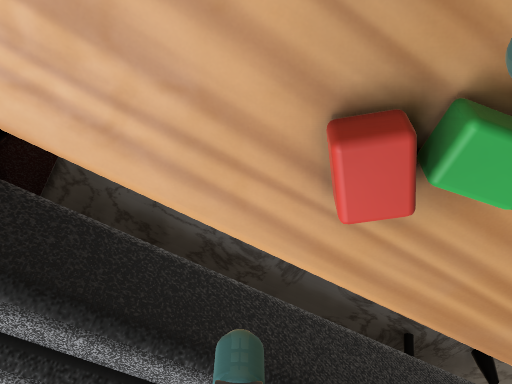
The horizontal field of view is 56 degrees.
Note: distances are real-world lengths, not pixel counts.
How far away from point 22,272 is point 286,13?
0.846 metres

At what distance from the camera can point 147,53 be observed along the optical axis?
0.224 meters

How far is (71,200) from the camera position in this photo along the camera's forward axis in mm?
1328

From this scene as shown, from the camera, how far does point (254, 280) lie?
1518mm

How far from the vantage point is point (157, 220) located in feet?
4.498

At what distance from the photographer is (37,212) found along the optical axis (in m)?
1.010

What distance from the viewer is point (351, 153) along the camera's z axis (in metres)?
0.224

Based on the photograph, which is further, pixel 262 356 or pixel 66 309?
pixel 66 309

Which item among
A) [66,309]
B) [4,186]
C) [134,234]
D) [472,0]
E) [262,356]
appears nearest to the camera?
[262,356]

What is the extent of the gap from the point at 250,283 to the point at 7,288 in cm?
79.3

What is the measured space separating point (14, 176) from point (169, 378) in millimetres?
678

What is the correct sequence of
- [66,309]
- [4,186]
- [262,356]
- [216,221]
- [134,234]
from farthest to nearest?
[134,234], [4,186], [66,309], [216,221], [262,356]

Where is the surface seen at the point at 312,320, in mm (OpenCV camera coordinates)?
(147, 335, 1257)

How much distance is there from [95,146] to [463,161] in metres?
0.184

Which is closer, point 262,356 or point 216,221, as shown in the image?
point 262,356

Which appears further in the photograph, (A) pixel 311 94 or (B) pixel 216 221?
(B) pixel 216 221

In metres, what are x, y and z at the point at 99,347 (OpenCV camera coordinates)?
(-0.304, 0.302, 0.938)

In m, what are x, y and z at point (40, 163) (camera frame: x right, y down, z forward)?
(-0.554, -0.073, 1.241)

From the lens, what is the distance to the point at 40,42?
0.221 m

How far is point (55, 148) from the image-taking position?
0.256m

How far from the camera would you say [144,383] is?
99.8cm

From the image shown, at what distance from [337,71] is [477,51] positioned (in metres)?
0.065

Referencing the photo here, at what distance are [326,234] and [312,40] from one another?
120 millimetres
